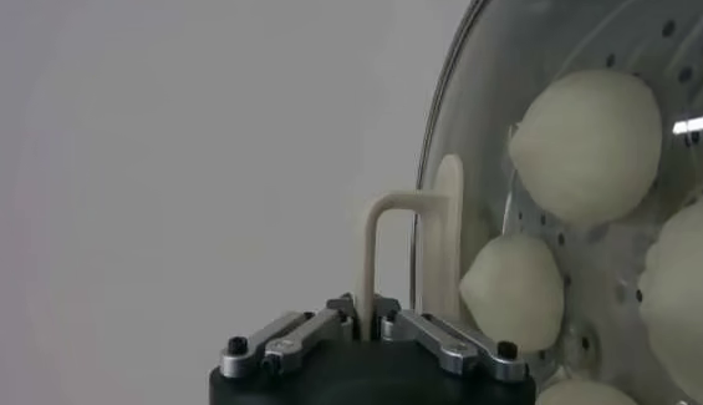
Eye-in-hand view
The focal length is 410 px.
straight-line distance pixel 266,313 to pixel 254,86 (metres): 0.296
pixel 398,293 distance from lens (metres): 0.543
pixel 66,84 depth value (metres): 0.514
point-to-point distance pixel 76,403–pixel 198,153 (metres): 0.346
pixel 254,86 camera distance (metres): 0.536
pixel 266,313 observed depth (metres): 0.527
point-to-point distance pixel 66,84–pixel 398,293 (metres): 0.508
